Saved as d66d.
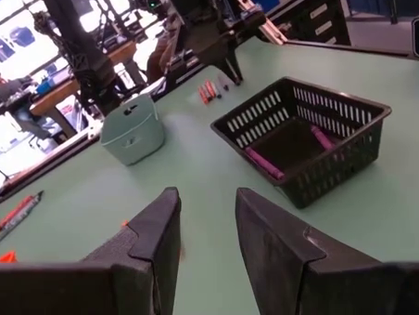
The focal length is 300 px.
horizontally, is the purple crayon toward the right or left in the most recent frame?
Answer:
right
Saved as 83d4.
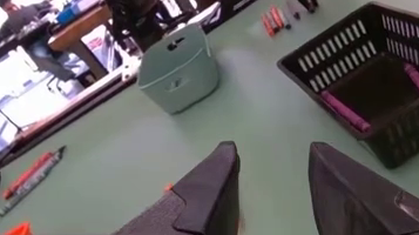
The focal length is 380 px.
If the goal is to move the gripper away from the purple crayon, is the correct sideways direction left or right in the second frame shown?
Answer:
left
